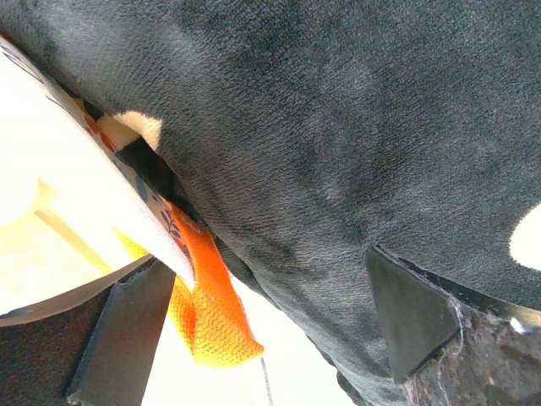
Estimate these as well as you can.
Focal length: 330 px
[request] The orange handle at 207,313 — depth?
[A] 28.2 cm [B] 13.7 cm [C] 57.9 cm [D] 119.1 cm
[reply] B
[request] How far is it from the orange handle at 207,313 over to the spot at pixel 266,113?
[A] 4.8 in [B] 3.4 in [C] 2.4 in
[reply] B
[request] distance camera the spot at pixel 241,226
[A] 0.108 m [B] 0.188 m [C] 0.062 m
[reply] B
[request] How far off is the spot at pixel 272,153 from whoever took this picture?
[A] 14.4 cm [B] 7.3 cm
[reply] A
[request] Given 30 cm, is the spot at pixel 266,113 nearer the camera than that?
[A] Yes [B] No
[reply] A
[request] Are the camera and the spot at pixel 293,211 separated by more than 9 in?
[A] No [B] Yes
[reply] A
